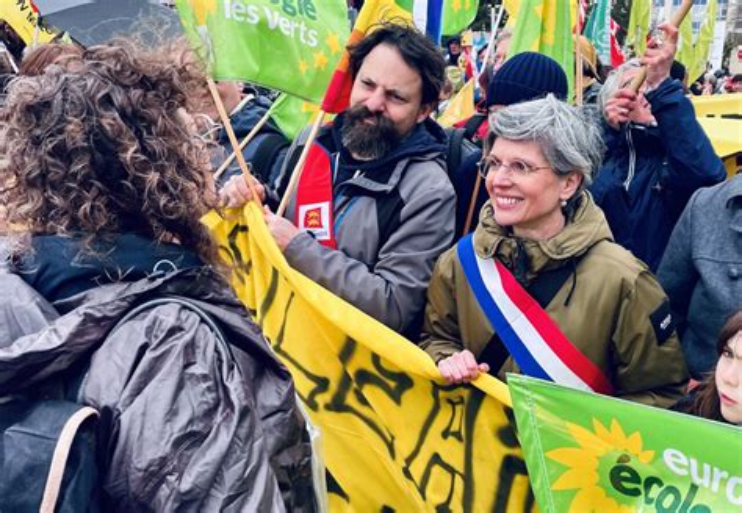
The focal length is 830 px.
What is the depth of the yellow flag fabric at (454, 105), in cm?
638.7
